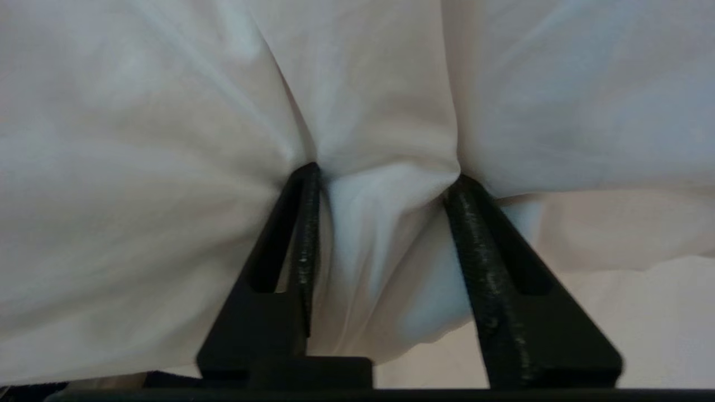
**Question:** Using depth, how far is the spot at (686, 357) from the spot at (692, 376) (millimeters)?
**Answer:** About 15 mm

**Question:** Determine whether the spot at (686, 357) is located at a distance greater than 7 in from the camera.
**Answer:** Yep

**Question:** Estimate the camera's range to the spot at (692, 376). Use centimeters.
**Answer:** About 22.8 cm

